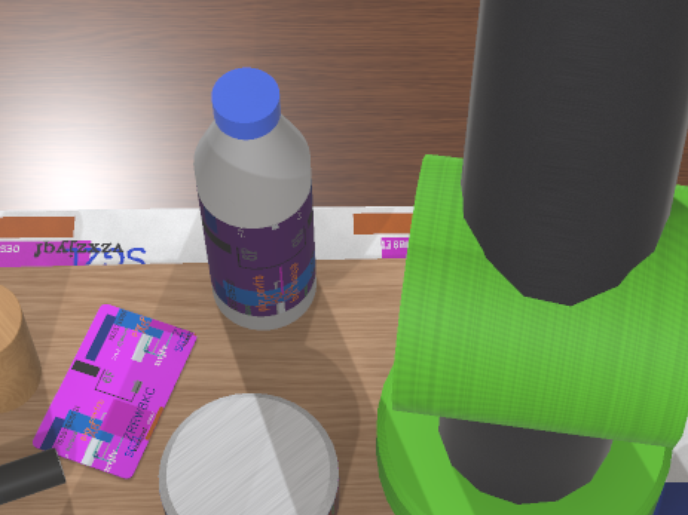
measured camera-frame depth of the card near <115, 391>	0.878 meters
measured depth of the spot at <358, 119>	1.885 meters
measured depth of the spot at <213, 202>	0.801 meters
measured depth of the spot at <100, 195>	1.839 meters
